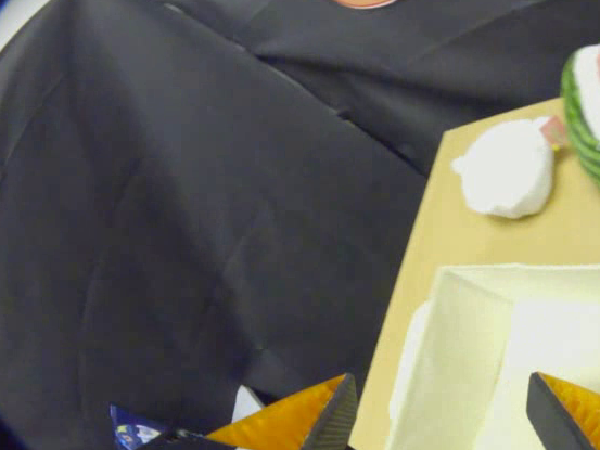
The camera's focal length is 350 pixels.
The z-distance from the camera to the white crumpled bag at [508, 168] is 39.3cm.
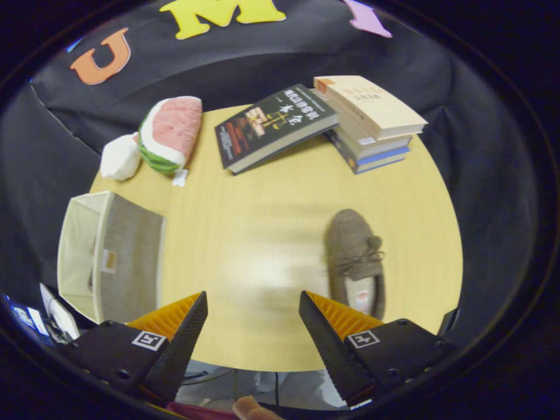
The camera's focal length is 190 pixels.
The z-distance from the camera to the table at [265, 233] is 34.4cm.
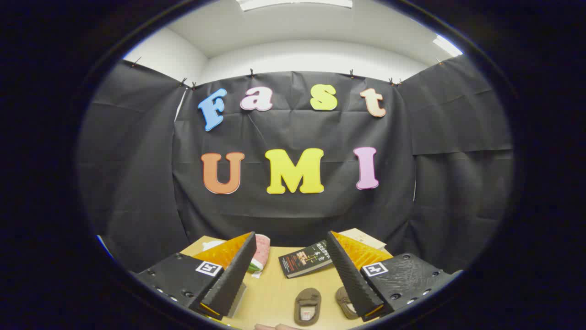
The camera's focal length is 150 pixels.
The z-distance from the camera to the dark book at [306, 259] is 53.3cm.
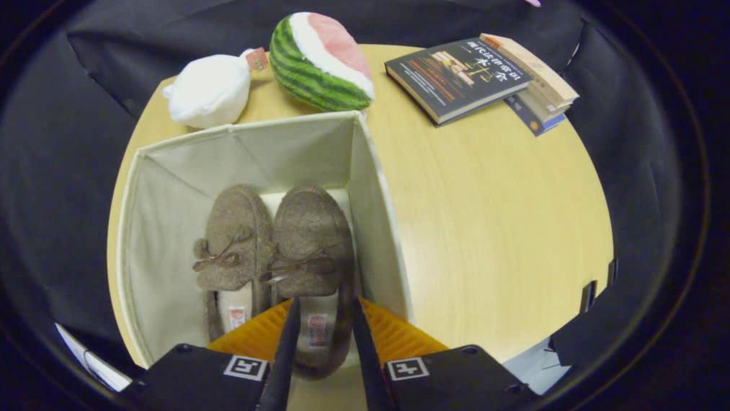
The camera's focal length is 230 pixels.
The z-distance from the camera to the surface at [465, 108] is 33.1cm.
